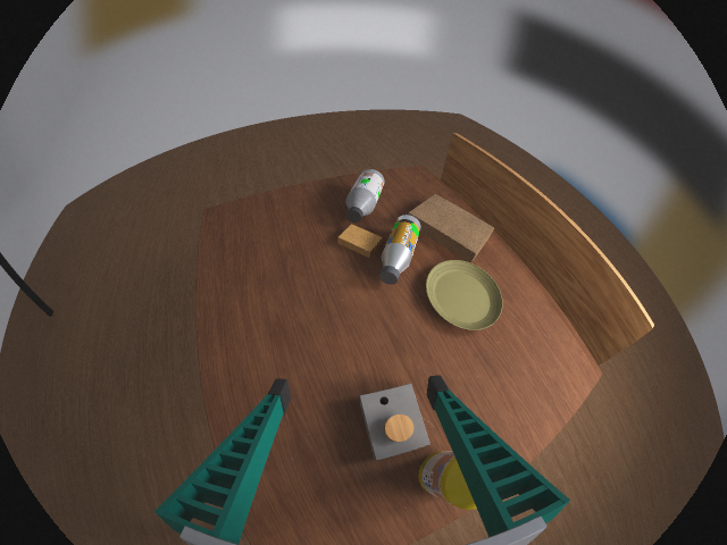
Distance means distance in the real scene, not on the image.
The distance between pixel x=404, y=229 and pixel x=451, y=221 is 12.8cm.
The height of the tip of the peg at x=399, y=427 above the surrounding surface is 1.1cm.
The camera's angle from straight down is 39°.
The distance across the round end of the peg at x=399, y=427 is 3.3cm.
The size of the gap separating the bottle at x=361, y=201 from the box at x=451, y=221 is 7.0cm.
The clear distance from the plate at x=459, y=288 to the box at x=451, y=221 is 1.3cm.
